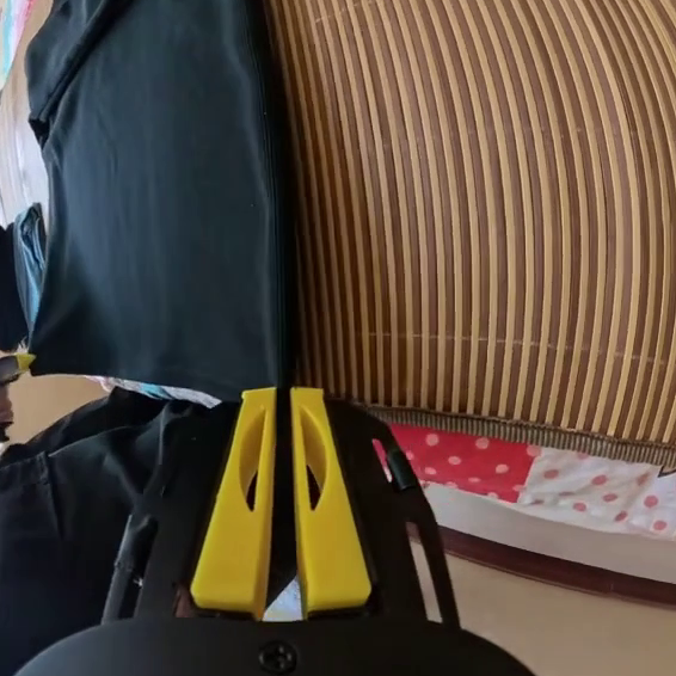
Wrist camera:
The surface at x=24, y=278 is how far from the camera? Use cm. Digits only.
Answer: 60.7
